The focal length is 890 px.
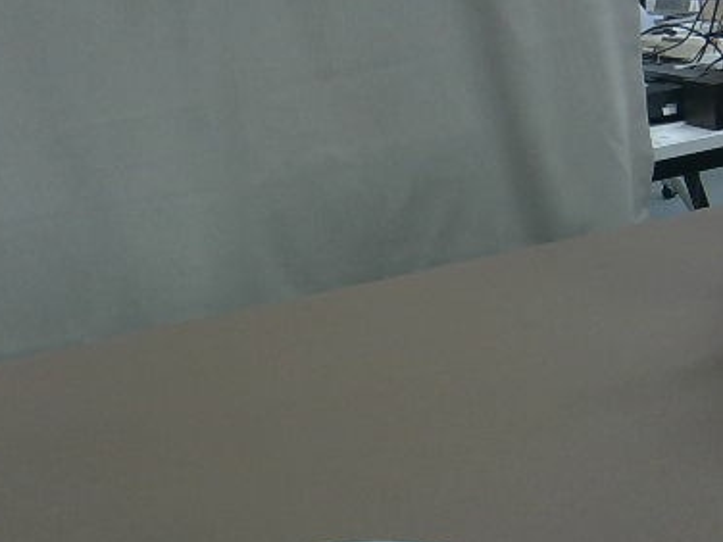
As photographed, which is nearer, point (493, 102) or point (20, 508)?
point (20, 508)

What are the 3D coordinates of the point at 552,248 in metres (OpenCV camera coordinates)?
(0.130, -0.015, 0.604)

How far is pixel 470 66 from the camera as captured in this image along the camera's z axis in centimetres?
115.5

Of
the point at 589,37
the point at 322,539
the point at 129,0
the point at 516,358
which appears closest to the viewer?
the point at 322,539

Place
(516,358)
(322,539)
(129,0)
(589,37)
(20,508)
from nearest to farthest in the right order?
1. (322,539)
2. (20,508)
3. (516,358)
4. (129,0)
5. (589,37)

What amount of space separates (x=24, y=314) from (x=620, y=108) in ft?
2.671

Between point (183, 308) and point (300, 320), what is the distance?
64.2cm

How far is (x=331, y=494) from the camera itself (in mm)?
364

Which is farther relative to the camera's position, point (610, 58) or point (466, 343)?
point (610, 58)

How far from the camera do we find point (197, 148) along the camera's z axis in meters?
1.120

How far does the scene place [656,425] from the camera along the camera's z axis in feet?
1.227

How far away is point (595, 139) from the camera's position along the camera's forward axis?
3.885 ft

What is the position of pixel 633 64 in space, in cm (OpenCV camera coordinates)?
(36.2, -27.5, 118.7)

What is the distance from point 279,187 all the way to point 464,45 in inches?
11.76

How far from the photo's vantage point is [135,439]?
43.8cm

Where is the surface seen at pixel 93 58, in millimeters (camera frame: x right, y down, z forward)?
(-320, -254, 1076)

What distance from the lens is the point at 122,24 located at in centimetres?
107.3

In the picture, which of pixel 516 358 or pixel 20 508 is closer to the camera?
pixel 20 508

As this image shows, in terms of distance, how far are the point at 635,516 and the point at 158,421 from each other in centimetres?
24.1

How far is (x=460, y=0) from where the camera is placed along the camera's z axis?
113.3cm

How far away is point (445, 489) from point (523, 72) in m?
0.879

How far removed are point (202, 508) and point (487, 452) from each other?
0.121 m

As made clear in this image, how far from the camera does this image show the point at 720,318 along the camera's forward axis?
0.460 meters
